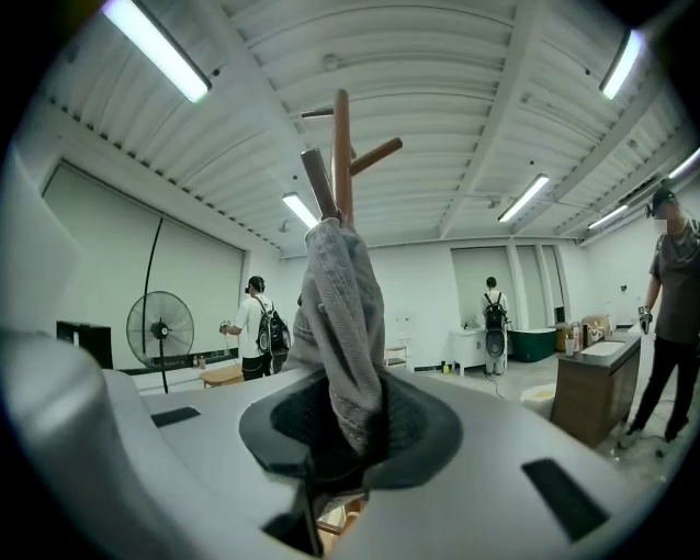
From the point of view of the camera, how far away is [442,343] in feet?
13.264

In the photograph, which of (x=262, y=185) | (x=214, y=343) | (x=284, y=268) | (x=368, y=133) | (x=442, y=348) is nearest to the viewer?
(x=368, y=133)

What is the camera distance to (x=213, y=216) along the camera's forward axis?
113.22 inches

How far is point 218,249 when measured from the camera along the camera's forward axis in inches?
132.00

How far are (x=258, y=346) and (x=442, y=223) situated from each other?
467.7cm

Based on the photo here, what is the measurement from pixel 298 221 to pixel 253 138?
84.19 inches

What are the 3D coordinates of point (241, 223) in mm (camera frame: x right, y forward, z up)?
(-2638, 3521, 1377)

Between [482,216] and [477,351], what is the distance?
11.262ft

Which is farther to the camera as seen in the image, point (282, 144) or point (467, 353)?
point (467, 353)

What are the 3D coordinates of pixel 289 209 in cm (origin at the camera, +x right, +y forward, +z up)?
(-129.0, 323.9, 149.8)

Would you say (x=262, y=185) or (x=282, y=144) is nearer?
(x=282, y=144)

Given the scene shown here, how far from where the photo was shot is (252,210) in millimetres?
3105

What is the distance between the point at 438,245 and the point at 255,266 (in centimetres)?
523.5

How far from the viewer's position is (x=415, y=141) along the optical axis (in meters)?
1.801

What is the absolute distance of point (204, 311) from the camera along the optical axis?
117.70 inches

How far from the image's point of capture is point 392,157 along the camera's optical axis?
211.2 centimetres

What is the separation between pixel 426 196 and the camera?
117.03 inches

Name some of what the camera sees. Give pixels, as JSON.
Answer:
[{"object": "grey garment", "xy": [345, 317]}]
